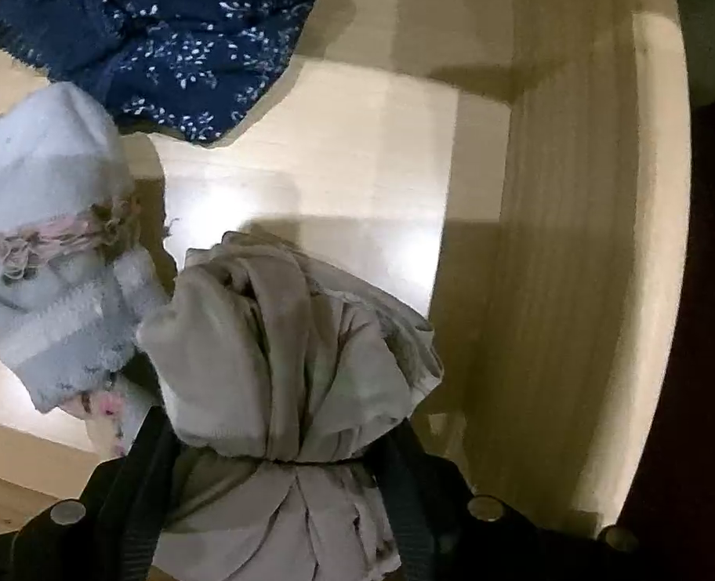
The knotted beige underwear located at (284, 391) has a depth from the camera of 10.3 cm.
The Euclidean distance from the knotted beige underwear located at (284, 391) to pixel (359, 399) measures 1.8 cm.
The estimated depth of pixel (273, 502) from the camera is 9.9 cm.
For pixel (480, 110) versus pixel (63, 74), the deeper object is pixel (480, 110).
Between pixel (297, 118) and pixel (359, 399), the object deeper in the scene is pixel (297, 118).
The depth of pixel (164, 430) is 9.8 cm.
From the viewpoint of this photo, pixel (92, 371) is 11.1 cm away.
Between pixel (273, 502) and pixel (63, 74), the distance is 13.5 cm.
